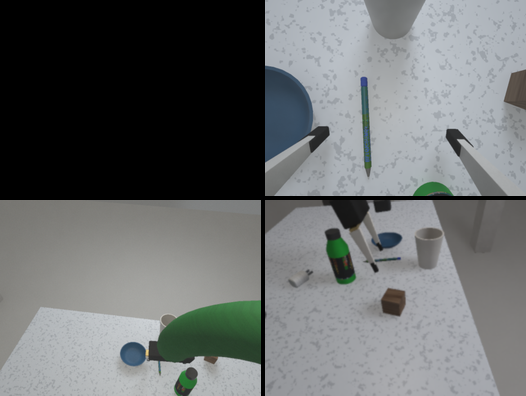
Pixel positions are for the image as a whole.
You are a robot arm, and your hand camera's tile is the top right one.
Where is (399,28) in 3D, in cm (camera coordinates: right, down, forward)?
(0.4, -6.5, 11.4)

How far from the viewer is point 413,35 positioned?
14.1 centimetres

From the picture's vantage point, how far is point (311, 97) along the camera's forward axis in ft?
0.422

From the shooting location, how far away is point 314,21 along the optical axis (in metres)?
0.133

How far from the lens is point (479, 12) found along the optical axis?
0.486 ft

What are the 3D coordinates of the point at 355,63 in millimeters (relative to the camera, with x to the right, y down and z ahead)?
(-44, -37, 134)

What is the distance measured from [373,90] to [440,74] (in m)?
0.077

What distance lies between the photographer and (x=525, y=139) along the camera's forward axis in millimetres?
143

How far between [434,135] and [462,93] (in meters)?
0.057

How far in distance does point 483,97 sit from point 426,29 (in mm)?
102

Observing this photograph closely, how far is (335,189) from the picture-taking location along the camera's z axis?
0.125m

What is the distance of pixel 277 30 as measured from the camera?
5.13 inches

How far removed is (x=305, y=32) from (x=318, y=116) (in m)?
0.091

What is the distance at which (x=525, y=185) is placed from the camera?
13.9cm

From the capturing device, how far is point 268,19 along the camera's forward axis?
13.0 centimetres

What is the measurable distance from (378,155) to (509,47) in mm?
197

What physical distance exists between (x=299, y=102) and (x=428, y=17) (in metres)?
0.167

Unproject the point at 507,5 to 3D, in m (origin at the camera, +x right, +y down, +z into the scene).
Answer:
(0.137, -0.113, 0.151)
